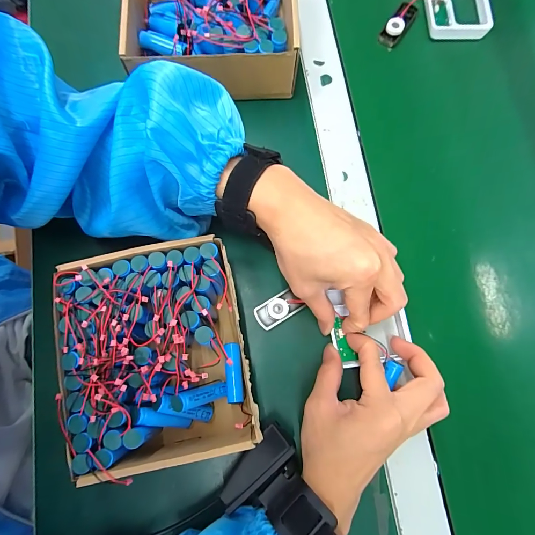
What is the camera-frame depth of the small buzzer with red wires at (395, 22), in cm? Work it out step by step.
Edge pixels: (414, 3), (382, 44)
True size across the line of sight ≈ 5.9 cm
Apparent size = √((414 − 382)² + (44 − 3)²) = 52 px
Focal length ≈ 320 px
Depth = focal length × true size / apparent size = 320 × 5.9 / 52 = 36.3 cm
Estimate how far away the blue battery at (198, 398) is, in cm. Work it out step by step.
Edge pixels: (170, 404), (226, 388)
True size across the line of sight ≈ 4.7 cm
Apparent size = √((226 − 170)² + (404 − 388)²) = 58 px
Depth = focal length × true size / apparent size = 320 × 4.7 / 58 = 25.9 cm
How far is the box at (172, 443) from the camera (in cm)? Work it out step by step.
Edge pixels: (126, 248), (169, 468)
True size across the line of sight ≈ 18.4 cm
Apparent size = √((169 − 126)² + (468 − 248)²) = 224 px
Depth = focal length × true size / apparent size = 320 × 18.4 / 224 = 26.3 cm
